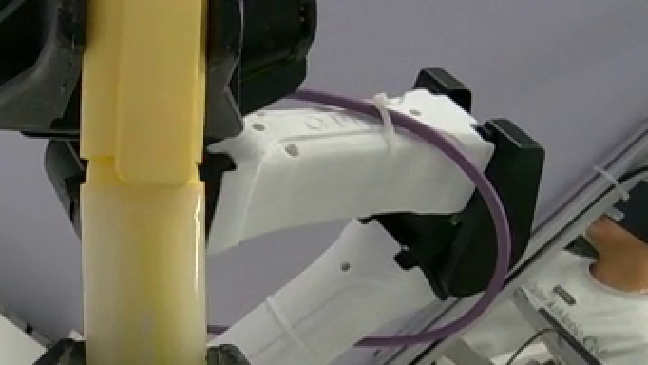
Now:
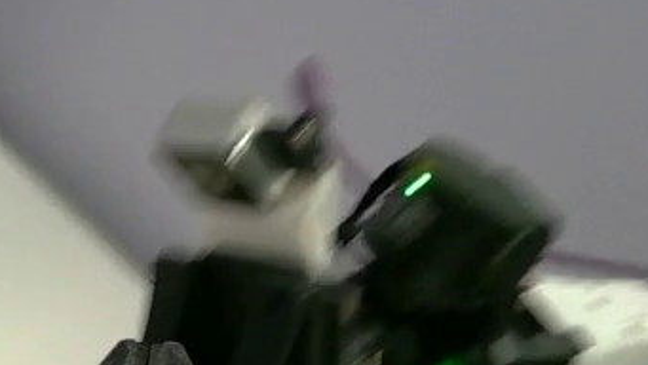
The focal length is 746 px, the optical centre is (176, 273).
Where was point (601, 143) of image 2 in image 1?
hidden
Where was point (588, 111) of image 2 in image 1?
out of view
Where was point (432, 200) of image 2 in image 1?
moved
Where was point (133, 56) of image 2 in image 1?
out of view
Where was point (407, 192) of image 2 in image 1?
moved
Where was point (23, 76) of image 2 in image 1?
out of view
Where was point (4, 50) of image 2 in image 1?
out of view
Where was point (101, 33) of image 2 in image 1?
out of view
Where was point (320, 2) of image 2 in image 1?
out of view
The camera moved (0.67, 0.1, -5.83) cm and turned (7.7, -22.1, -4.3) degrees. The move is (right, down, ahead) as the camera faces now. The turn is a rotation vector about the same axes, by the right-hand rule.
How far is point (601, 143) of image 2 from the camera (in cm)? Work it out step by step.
In image 1: hidden, so can't triangulate
Depth by eye: about 70.0 cm
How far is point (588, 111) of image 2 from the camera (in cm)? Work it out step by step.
In image 1: out of view, so can't triangulate
Depth by eye: about 69.9 cm
